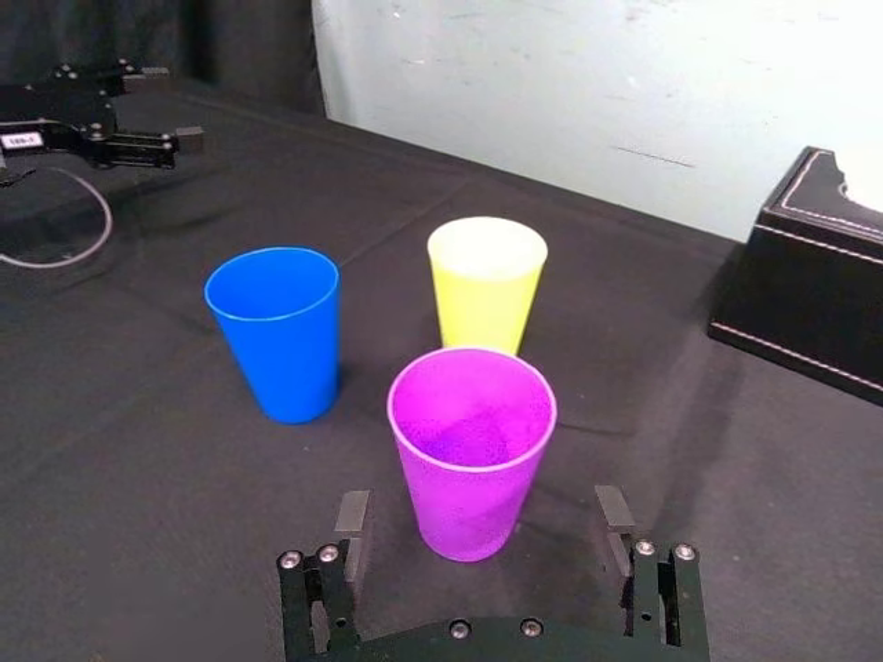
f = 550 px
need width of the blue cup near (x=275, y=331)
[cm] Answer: 5.7
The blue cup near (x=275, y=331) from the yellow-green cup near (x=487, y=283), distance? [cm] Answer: 10.4
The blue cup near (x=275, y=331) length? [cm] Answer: 9.3
